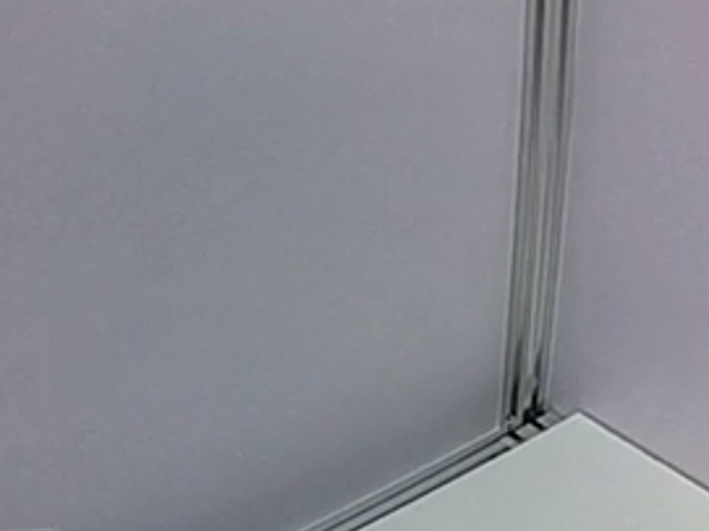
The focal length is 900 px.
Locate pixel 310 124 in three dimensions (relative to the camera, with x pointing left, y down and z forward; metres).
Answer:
(0.031, -0.098, 0.615)

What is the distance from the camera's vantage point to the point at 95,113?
518 mm

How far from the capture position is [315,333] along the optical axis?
26.94 inches

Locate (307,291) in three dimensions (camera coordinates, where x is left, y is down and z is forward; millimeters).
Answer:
(35, 19, 666)

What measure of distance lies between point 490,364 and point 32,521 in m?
0.44

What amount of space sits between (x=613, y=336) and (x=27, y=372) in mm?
489

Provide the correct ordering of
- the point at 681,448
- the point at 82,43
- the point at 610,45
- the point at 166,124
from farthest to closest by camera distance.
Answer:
the point at 681,448 → the point at 610,45 → the point at 166,124 → the point at 82,43

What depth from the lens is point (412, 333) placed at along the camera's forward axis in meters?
0.75

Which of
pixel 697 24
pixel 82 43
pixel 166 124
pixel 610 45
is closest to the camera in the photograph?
pixel 82 43

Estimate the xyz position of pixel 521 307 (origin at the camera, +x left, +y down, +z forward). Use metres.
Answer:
(-0.155, 0.039, 0.818)

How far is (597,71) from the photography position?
696 millimetres

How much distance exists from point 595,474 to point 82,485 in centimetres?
42.7

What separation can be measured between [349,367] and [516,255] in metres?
0.19

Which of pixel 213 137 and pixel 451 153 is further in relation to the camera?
pixel 451 153

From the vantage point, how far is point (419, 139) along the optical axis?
68.3cm

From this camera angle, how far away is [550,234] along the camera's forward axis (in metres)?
0.78

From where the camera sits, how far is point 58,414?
1.868 feet

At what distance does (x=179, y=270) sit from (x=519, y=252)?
336 millimetres

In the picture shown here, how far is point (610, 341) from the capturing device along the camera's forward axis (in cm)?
76.7

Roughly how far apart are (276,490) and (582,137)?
0.39 meters

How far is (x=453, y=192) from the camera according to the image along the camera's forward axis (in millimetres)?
725

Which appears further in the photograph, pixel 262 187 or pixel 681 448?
pixel 681 448

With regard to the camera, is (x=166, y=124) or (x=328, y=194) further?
(x=328, y=194)
